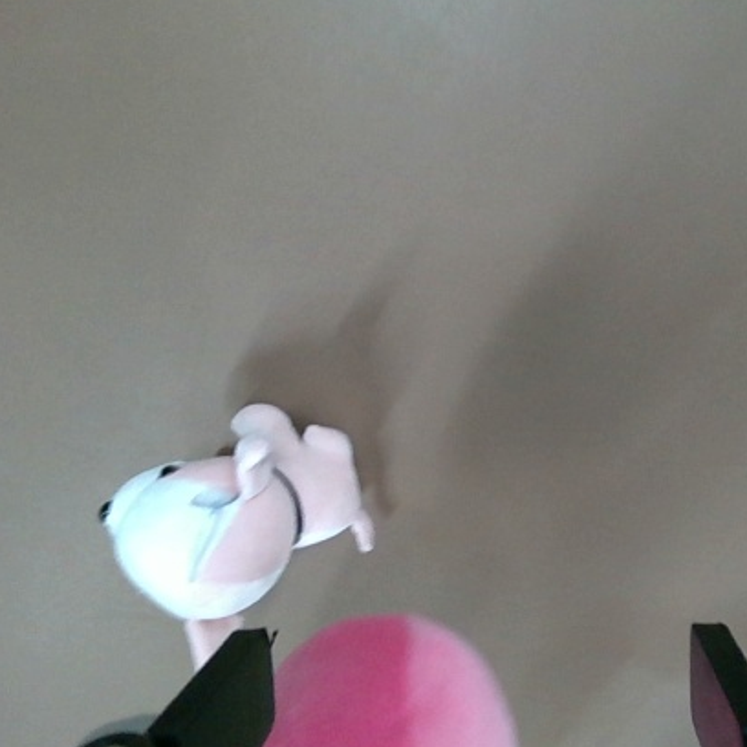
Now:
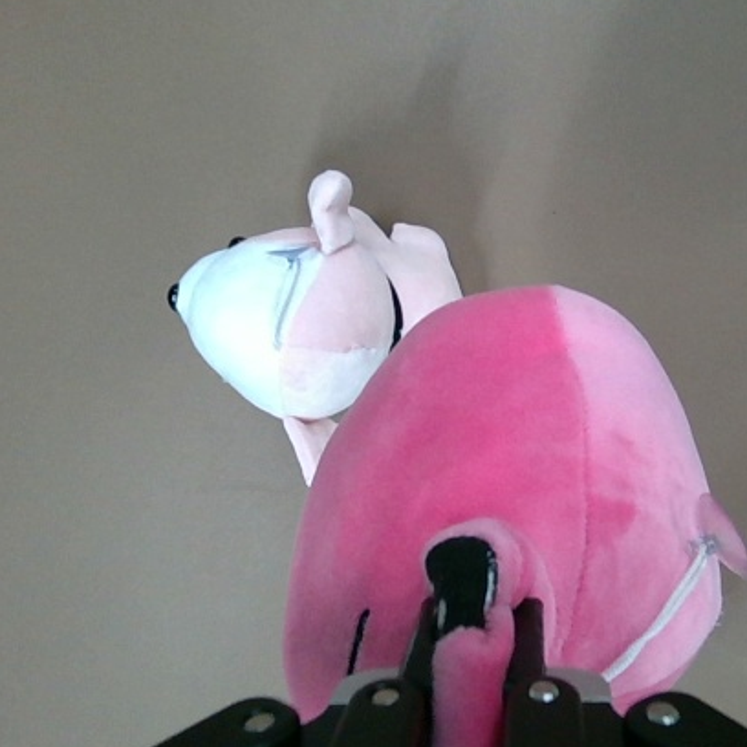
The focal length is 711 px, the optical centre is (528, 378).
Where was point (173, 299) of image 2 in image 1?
[104, 512]
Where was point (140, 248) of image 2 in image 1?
[73, 409]
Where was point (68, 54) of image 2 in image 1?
[34, 246]
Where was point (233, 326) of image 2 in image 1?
[155, 558]
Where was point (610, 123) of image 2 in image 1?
[504, 366]
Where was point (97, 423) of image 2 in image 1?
[4, 550]
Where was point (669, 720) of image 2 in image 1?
on the gripper
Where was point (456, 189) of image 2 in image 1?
[367, 400]
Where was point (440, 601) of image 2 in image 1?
moved
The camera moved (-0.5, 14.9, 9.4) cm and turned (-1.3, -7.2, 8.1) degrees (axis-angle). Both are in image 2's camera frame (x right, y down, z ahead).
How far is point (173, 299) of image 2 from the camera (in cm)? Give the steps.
Same point in image 1: (104, 512)
Lens distortion: small
With the camera's turn undone = (104, 512) rotated by (1.3, 7.2, -8.1) degrees = (238, 536)
Shift in y = 536 − 299 = 237 px
Pixels from centre = 536 − 378 = 158 px
Depth = (focal length × move down − pixels from centre × move ahead) / shift = (711 × 14.9 − 158 × 9.4) / 237 = (10593.9 − 1485.2) / 237 = 9108.7 / 237 = 38.4 cm
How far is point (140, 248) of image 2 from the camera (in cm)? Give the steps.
Same point in image 1: (73, 409)
Lens distortion: small
With the camera's turn undone = (73, 409) rotated by (1.3, 7.2, -8.1) degrees = (197, 445)
Shift in y = 445 − 248 = 197 px
Pixels from centre = 445 − 378 = 67 px
Depth = (focal length × move down − pixels from centre × move ahead) / shift = (711 × 14.9 − 67 × 9.4) / 197 = (10593.9 − 629.8) / 197 = 9964.1 / 197 = 50.6 cm
